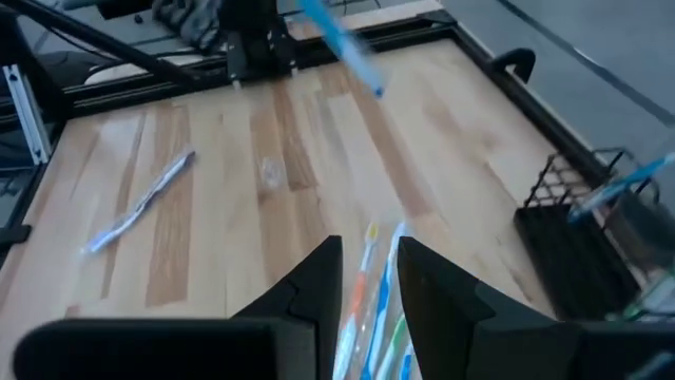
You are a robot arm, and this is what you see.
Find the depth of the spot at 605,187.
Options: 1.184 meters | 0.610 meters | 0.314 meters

0.314 meters

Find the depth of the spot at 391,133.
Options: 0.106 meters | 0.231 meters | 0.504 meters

0.504 meters

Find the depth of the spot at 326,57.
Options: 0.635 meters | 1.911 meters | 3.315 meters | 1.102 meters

0.635 meters

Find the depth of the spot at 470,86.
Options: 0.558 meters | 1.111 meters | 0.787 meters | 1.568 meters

0.558 meters

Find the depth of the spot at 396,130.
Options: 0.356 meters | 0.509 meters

0.509 meters

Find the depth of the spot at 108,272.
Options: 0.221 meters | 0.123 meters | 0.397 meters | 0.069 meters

0.397 meters

